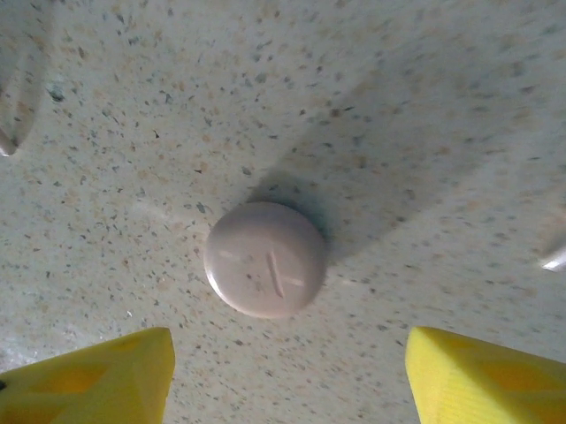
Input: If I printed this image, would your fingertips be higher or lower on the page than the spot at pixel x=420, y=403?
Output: higher
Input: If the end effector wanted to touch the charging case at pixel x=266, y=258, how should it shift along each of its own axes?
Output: 0.8 cm to the left, then 0.1 cm up, then 4.0 cm forward
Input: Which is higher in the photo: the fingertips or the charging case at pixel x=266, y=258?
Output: the charging case at pixel x=266, y=258
